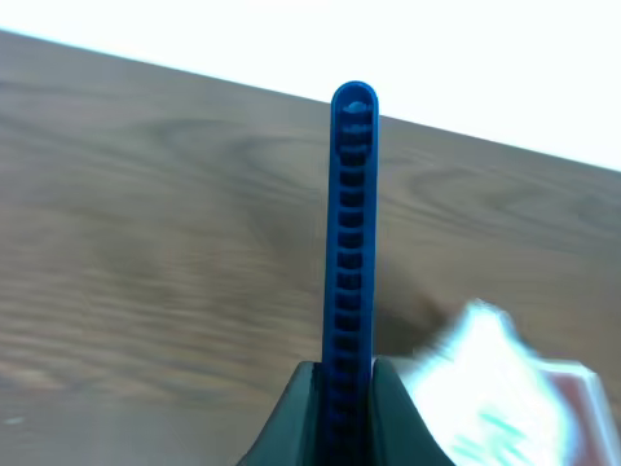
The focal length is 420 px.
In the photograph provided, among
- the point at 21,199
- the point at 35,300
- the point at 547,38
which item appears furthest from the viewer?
the point at 547,38

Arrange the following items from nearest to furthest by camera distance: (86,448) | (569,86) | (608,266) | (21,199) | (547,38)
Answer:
(86,448), (21,199), (547,38), (569,86), (608,266)

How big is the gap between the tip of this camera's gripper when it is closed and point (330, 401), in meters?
0.015

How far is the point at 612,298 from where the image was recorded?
469 mm

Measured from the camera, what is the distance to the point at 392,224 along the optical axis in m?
0.451

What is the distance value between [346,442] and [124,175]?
15.27 inches

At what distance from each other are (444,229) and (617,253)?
246mm

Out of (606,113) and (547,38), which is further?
(606,113)

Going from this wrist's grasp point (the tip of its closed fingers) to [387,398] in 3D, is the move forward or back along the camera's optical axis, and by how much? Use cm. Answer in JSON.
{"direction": "back", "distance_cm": 2.2}

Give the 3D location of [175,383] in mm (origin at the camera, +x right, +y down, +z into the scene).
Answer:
(-104, 117, 330)

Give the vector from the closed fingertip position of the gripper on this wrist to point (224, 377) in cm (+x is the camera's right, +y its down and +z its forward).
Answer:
(-7.3, 8.2, 24.5)

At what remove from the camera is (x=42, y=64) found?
449 mm

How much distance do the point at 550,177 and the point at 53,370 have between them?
0.588 m

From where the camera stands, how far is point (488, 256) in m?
0.459

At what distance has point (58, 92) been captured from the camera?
0.437 m

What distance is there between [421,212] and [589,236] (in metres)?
0.234

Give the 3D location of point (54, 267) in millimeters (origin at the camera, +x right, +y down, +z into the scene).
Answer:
(-208, 28, 353)

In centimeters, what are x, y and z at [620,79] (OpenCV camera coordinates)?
(34.5, -17.1, 44.4)

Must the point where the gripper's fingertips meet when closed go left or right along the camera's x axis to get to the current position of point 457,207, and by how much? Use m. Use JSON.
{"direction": "right", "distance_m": 0.168}

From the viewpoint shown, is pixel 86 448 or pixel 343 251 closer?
pixel 343 251

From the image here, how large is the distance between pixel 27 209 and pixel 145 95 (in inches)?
6.64

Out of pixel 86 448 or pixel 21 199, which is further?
pixel 21 199

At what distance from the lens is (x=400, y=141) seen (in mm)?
514

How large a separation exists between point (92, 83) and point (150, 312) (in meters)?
0.263

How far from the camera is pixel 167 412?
1.048 feet

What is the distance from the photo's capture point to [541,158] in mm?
561

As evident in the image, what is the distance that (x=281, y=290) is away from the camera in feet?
1.268
